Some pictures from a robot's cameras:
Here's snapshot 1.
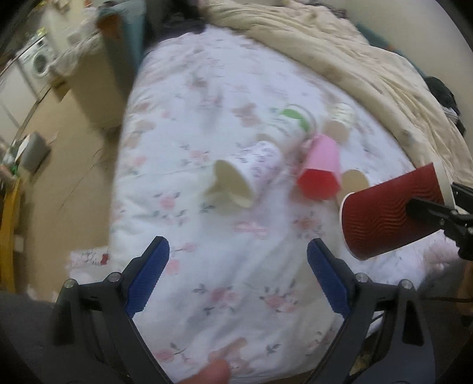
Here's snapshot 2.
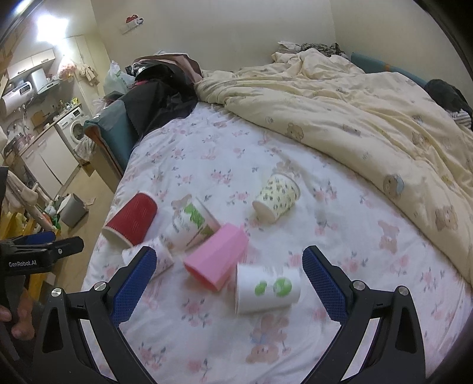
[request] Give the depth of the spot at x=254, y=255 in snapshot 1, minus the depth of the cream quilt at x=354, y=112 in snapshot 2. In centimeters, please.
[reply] -18.7 cm
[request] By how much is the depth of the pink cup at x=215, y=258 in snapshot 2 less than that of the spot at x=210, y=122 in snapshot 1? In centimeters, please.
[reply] 6.2 cm
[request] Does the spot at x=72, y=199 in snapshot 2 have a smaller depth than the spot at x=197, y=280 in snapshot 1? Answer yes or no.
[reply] No
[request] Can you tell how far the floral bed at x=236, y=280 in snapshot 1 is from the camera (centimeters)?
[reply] About 19.7 cm
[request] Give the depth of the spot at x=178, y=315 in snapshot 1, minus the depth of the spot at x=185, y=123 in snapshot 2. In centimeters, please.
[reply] -51.8 cm
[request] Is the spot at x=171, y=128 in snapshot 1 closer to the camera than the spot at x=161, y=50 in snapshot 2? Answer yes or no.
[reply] Yes
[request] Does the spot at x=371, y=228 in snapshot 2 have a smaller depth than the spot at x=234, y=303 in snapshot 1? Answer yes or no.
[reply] No
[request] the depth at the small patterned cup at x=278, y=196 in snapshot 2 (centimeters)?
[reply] About 29.7 cm
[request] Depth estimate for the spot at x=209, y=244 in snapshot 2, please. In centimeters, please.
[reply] About 25.9 cm
